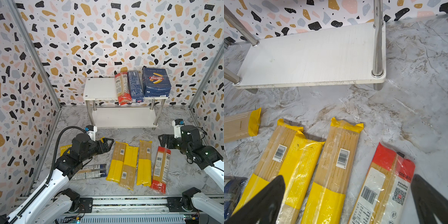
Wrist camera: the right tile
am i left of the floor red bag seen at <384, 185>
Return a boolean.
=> True
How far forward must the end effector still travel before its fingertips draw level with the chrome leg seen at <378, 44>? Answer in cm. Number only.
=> 19.7
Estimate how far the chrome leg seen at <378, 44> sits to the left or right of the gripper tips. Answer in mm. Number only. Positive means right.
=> 58
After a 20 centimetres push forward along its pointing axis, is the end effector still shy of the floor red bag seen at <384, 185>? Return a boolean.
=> False
